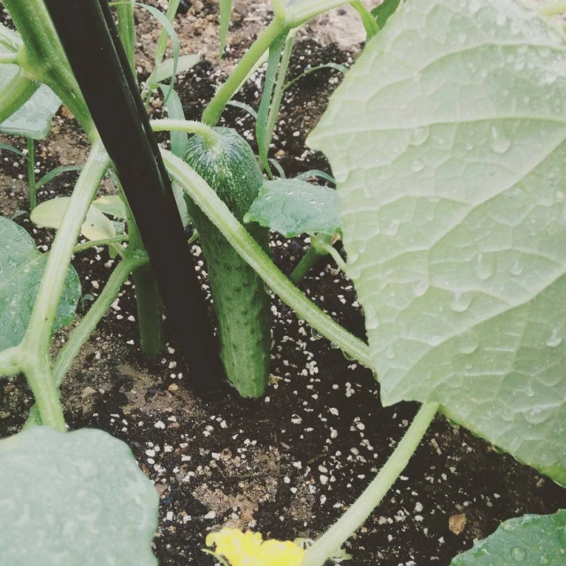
1. Give me the depth of the small green leaf at (295, 208). No need to be exact.
approximately 450mm
2. Give me the depth of the small young cucumber at (226, 263). No need to be exact.
approximately 516mm
3. Give me the depth of the green stem at (54, 291). No need to be exact.
approximately 406mm
4. Give me the depth of the surface at (49, 482). No need to be exact.
approximately 337mm
5. Give me the depth of the surface at (42, 346). No need to be exact.
approximately 397mm
6. Give me the depth of the surface at (106, 419). No need to be exact.
approximately 554mm
7. Find the real distance, not the image one, between the green stem at (54, 291) and the small young cucumber at (226, 263). No need to be exact.
approximately 129mm
